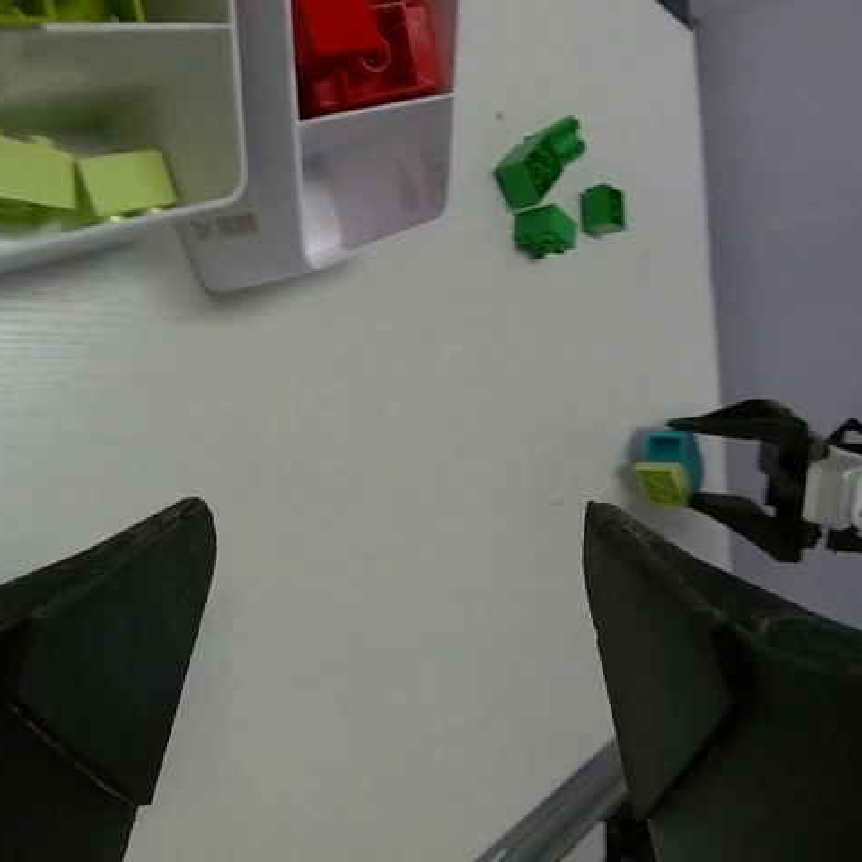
### Which way should I slide the crop box to centre the white container at pixel (101, 88), left or right?
Left

### With the camera turning rightward, would whatever is at the centre of the current view leave the shot later or earlier than the white container at pixel (101, 88)?
Later

